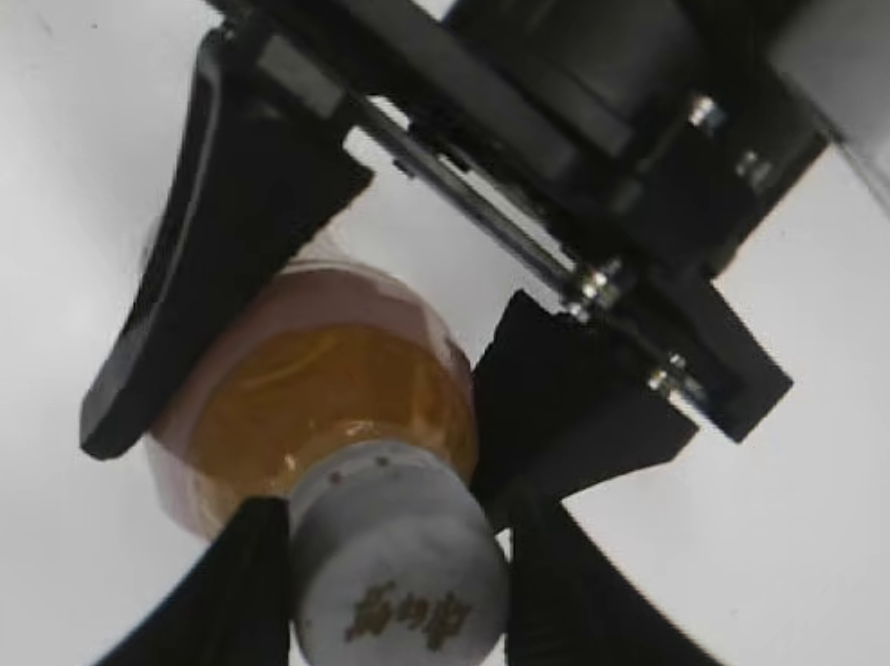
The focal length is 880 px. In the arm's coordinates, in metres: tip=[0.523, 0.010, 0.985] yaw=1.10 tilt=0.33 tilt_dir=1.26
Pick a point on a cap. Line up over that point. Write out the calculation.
Cap: at (399, 589)
Where the gripper would land: (403, 570)
Offset right in the picture ≈ -0.004 m
Offset up in the picture ≈ 0.005 m, ignoring height (the point only appears below the landing spot because of the viewpoint)
Picture right, in the arm's axes = (cos(yaw), sin(yaw)) = (cos(1.10), sin(1.10)) = (0.454, 0.891)
Picture up, in the arm's axes = (-sin(yaw), cos(yaw)) = (-0.891, 0.454)
Move = offset right · picture right + offset up · picture up = -0.004 · (0.454, 0.891) + 0.005 · (-0.891, 0.454) = (-0.006, -0.001) m
Target = tip + move = (0.523, 0.010) + (-0.006, -0.001) = (0.517, 0.009) m
Length of the move = √((-0.006)² + (-0.001)²) = 0.006 m
Lined up to begin with (within 0.02 m)? 0.006 < 0.02, so yes
